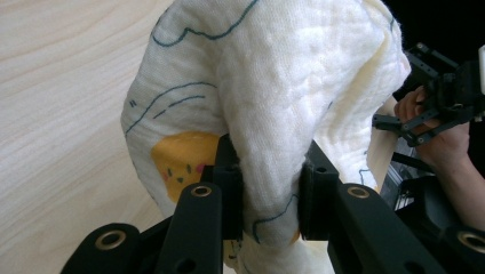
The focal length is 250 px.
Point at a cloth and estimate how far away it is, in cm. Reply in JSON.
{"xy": [275, 71], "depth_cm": 7.2}
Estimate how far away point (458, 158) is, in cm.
34.4
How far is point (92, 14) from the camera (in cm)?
22.5
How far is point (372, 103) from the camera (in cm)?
9.9
